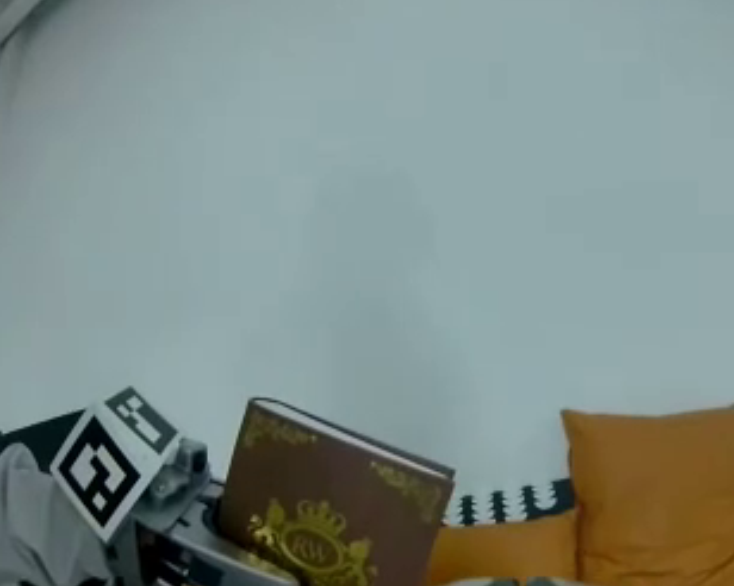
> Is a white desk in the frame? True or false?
False
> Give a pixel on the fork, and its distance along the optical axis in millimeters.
The camera can't see the fork from here.
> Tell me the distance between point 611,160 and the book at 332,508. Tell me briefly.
758 millimetres or so.
